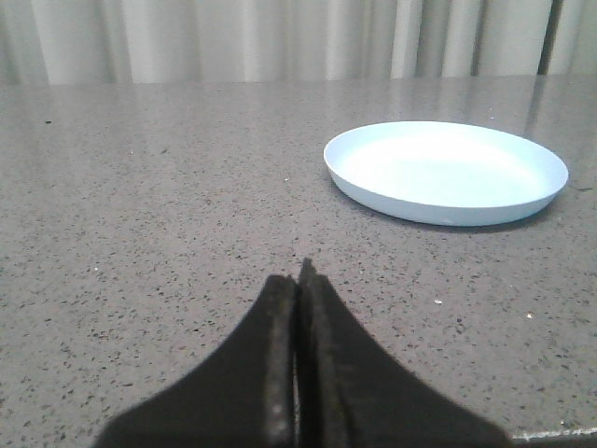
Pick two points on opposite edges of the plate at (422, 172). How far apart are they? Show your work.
True size ~ 17.3 cm
Edges: (326, 163), (565, 183)
Apparent size = sqrt((565 - 326)**2 + (183 - 163)**2) = 240 px
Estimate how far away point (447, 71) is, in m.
0.757
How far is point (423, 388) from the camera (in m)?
0.071
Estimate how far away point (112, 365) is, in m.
0.200
